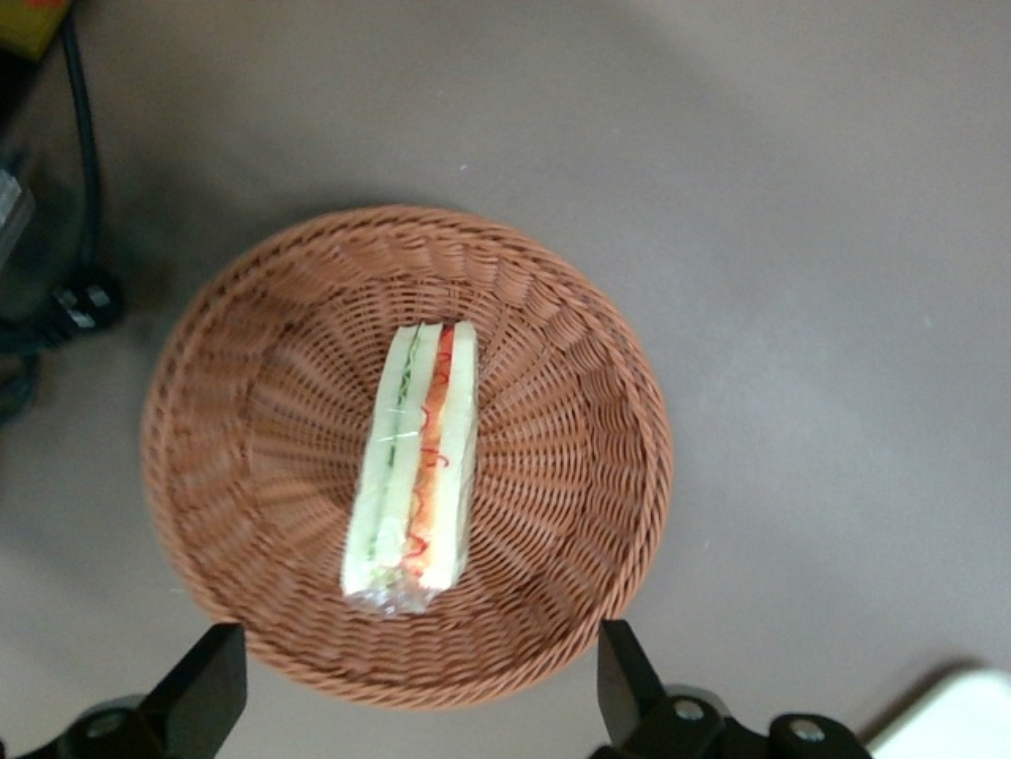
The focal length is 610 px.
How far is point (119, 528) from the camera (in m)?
0.400
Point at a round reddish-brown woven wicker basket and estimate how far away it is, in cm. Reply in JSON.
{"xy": [239, 538], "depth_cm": 37.4}
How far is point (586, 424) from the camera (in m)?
0.377
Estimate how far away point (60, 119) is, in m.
0.349
